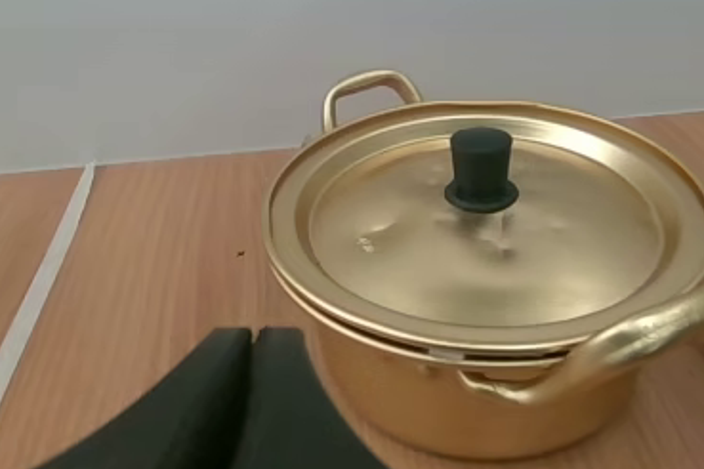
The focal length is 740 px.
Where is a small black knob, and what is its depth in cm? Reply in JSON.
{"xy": [479, 170], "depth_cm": 27.2}
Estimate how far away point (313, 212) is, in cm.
30.3
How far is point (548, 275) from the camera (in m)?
0.249
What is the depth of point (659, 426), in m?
0.278
